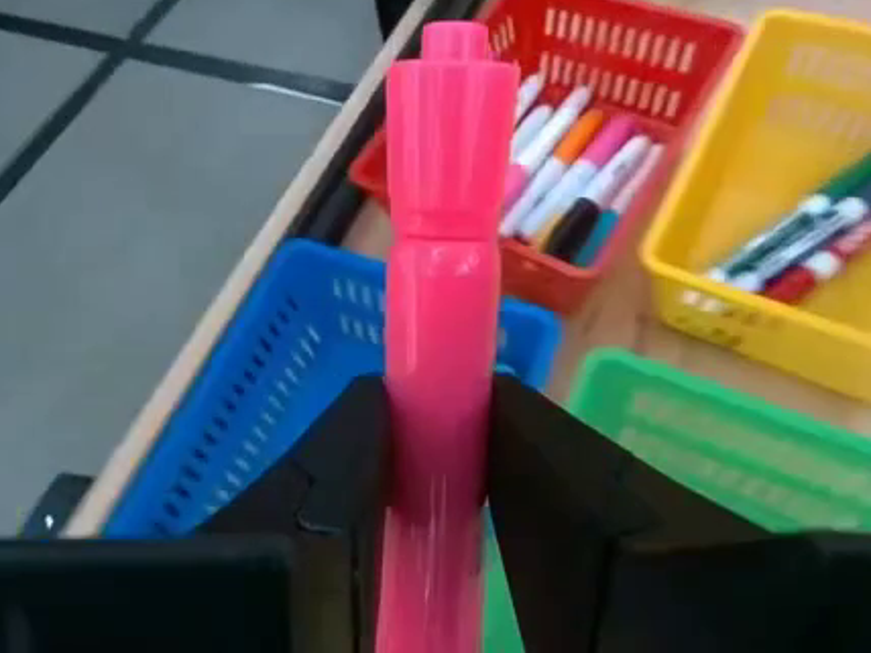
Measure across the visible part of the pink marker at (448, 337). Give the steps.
True size: about 1.6 cm
Opposite edges: (386, 334), (496, 340)
Apparent size = sqrt((496 - 386)^2 + (340 - 334)^2) = 110 px
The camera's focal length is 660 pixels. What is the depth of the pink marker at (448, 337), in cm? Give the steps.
Depth = focal length * true size / apparent size = 660 * 1.6 / 110 = 9.6 cm
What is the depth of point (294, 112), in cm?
155.5
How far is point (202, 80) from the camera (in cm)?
168.0
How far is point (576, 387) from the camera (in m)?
0.21
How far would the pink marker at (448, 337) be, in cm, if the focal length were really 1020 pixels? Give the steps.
Depth = focal length * true size / apparent size = 1020 * 1.6 / 110 = 14.8 cm
